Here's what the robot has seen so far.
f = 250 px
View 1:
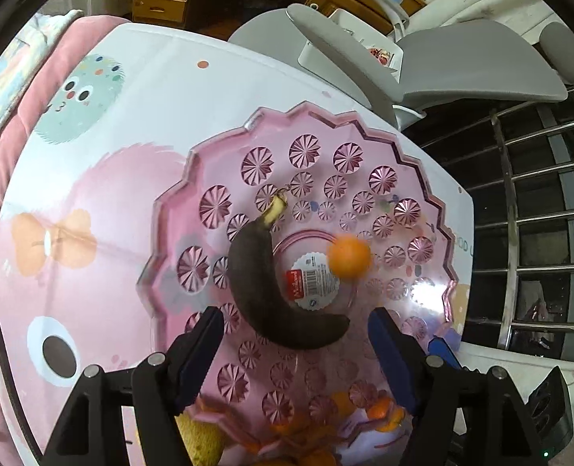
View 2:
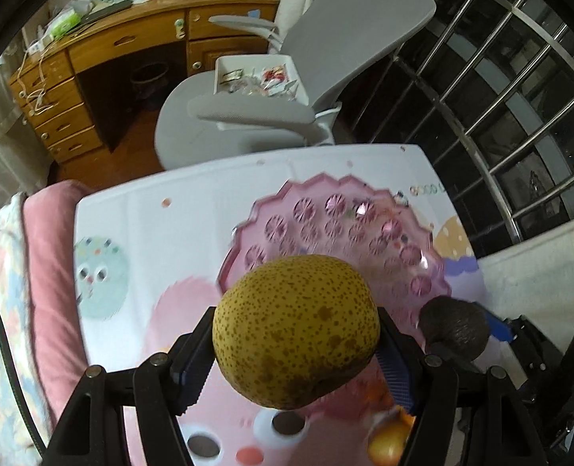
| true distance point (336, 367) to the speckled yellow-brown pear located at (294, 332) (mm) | 21 |
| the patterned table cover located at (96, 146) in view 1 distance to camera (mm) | 161 |
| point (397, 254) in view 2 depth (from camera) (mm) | 306 |
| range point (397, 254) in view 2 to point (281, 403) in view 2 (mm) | 278 |
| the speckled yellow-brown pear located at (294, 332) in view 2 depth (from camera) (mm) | 75 |
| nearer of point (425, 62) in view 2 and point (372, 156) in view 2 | point (372, 156) in view 2 |
